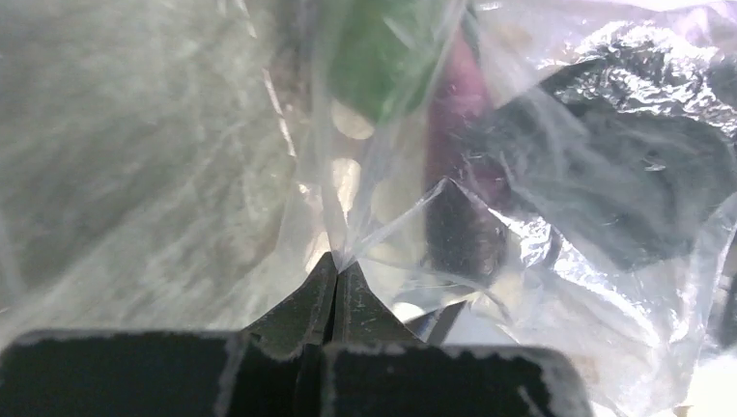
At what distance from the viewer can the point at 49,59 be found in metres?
0.140

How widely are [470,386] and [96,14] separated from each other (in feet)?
0.596

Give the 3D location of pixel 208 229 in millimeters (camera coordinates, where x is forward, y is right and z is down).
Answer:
(202, -79, 10)

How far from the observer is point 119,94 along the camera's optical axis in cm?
16.0

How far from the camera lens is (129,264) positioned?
17.3cm

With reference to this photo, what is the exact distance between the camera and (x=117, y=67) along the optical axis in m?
0.159

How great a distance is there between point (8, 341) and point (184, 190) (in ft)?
0.277

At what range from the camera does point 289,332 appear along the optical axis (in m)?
0.078

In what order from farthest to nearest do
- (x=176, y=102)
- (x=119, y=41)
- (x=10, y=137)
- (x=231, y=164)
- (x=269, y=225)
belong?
1. (x=269, y=225)
2. (x=231, y=164)
3. (x=176, y=102)
4. (x=119, y=41)
5. (x=10, y=137)

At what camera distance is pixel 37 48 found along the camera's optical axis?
0.137m

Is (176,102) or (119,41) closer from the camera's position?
(119,41)

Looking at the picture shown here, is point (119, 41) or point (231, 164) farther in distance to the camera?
point (231, 164)

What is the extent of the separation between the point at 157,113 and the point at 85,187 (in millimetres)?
42

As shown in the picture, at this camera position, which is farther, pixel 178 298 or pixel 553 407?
pixel 178 298

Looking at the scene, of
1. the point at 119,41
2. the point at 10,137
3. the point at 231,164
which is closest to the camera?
the point at 10,137

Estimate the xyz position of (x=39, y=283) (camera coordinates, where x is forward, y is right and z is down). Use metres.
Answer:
(0.146, -0.119, 0.027)

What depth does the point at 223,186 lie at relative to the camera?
0.207 m

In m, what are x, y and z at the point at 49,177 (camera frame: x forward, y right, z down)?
(0.145, -0.114, -0.011)

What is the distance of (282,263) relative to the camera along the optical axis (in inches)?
9.75

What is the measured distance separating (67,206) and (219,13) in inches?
4.25

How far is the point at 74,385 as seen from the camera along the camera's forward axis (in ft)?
0.101

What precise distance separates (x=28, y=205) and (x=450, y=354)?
0.165 metres

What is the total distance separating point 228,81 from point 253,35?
0.029 metres
